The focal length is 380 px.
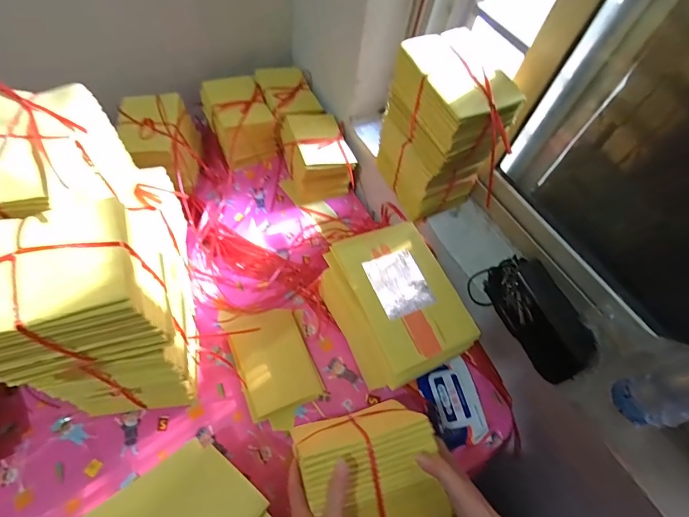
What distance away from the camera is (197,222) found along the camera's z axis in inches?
31.12

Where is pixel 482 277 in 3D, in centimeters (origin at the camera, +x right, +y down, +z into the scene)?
(24.2, 3.4, 66.6)

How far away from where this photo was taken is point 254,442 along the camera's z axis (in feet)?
2.03

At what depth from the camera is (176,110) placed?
0.80 m

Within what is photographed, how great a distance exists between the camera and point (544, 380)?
60.0 centimetres

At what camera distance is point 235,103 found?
85.6 centimetres

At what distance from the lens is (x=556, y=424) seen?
0.62 metres

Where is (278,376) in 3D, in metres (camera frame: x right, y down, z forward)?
(-0.112, 0.202, 0.650)

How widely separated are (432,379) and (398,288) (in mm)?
201

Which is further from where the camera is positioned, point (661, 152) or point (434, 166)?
point (661, 152)

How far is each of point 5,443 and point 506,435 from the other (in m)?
0.81

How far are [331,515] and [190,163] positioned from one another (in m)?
0.70

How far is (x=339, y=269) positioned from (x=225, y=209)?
35.6 cm

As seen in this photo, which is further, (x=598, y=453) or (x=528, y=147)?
(x=528, y=147)

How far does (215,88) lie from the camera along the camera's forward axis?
871mm

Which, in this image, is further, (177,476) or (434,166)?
(434,166)

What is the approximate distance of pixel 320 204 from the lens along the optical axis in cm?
89.4

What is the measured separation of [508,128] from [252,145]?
0.54 meters

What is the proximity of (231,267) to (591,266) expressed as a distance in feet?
2.12

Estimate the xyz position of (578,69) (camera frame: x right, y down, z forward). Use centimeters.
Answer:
(34.7, -28.0, 56.3)

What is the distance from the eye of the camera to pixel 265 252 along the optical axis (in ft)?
2.63

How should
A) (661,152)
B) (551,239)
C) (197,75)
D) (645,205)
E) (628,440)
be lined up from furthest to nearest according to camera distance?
(661,152)
(197,75)
(645,205)
(551,239)
(628,440)

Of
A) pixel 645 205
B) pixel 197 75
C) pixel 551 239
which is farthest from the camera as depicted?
pixel 197 75
